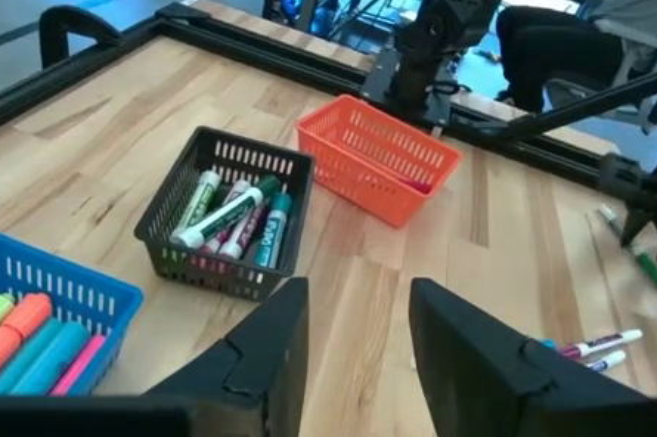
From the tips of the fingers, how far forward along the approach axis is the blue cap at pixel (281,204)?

12in

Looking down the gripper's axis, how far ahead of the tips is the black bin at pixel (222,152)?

14in

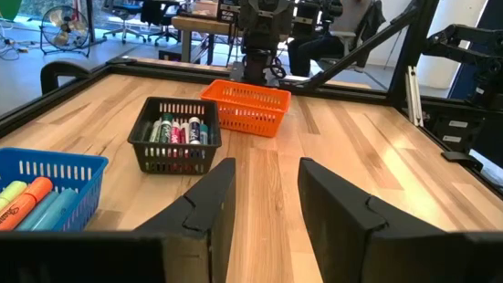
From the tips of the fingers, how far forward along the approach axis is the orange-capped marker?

4in

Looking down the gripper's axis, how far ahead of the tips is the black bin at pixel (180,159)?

9in

